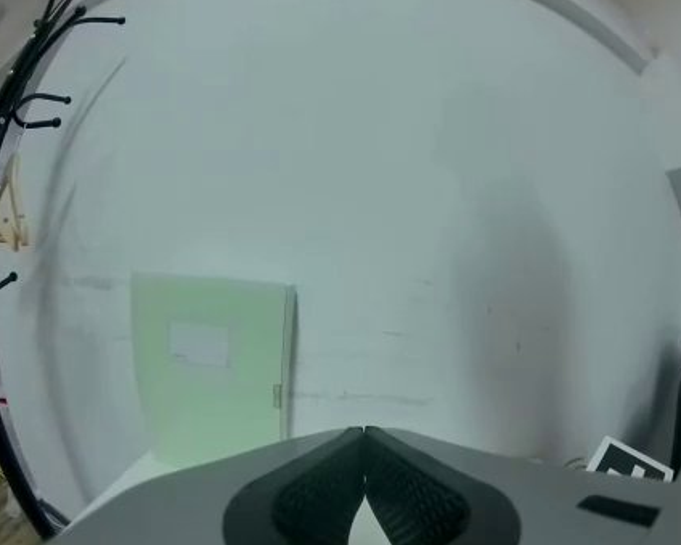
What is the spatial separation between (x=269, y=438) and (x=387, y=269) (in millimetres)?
314

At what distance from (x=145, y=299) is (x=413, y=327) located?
0.40 m

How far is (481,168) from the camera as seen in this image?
0.39 metres

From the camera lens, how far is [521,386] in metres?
0.36

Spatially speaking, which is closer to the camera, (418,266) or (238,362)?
(238,362)

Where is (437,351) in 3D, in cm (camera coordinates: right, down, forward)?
(16.0, 12.8, 36.7)

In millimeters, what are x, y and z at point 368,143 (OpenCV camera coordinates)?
(44, -218, 392)

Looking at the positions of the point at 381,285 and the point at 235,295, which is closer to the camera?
the point at 235,295

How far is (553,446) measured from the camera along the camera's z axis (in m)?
0.35

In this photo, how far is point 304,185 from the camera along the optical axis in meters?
0.39

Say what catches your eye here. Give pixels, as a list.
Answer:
- black coat stand (4,132)

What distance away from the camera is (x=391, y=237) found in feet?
1.25

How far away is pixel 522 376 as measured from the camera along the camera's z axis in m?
0.36

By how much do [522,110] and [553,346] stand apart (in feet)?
1.65

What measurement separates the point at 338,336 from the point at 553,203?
1.627ft

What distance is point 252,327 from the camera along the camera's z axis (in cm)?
30.0

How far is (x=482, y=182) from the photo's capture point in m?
0.39
